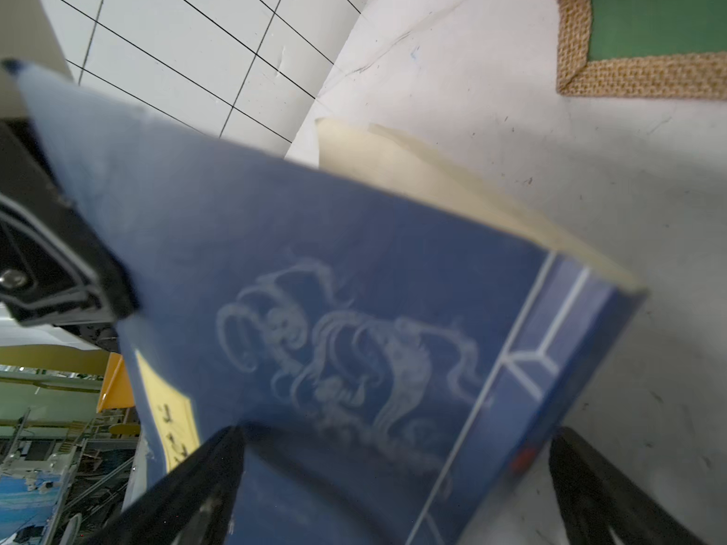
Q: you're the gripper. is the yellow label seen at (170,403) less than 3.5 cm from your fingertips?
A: no
